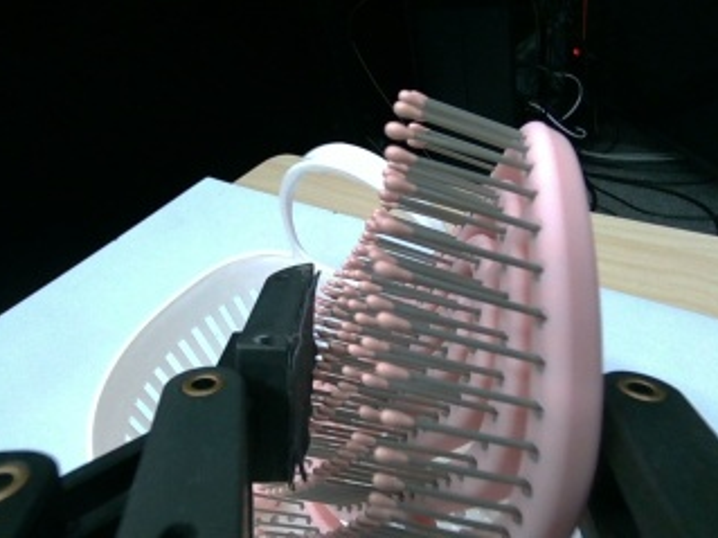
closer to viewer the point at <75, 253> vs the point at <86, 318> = The point at <86, 318>
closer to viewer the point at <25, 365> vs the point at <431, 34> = The point at <25, 365>
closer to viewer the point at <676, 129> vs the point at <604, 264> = The point at <604, 264>
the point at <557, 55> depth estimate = 1.402 meters
